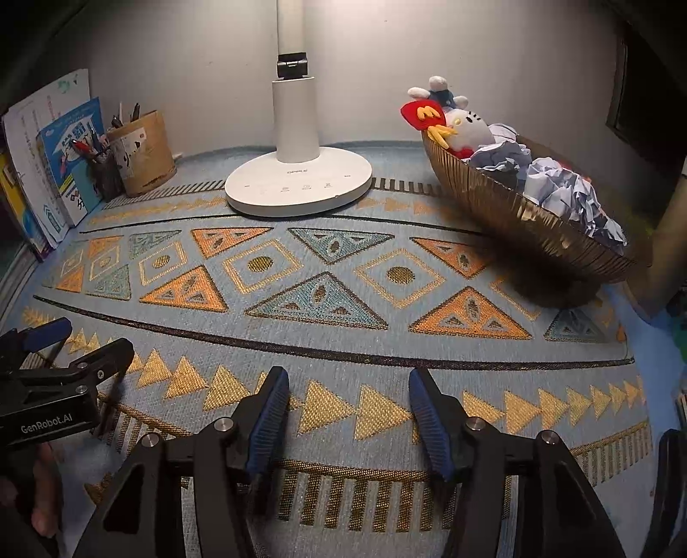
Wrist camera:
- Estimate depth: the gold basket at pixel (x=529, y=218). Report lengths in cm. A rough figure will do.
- 13 cm
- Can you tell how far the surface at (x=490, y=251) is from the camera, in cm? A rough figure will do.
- 20 cm
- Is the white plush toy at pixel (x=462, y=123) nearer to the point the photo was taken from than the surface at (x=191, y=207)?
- yes
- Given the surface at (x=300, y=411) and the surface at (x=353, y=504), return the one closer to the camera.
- the surface at (x=353, y=504)
